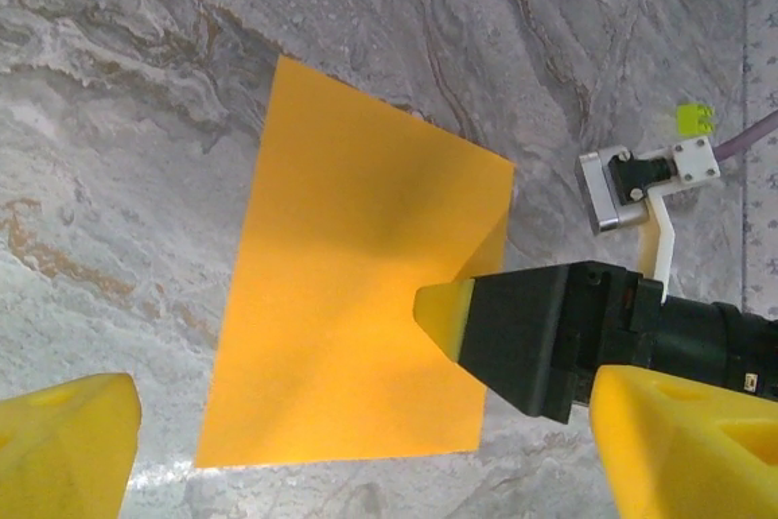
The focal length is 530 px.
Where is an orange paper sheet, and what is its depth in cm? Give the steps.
Location: (376, 205)
Edges: (335, 458), (403, 113)
Size in the image = sqrt((403 - 335)**2 + (458 - 113)**2) = 352 px
Real size ~ 19.5 cm
Distance from the camera = focal length * real size / size in the image = 530 * 19.5 / 352 = 29.4 cm
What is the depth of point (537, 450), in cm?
38.6
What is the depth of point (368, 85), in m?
0.299
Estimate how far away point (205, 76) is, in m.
0.240
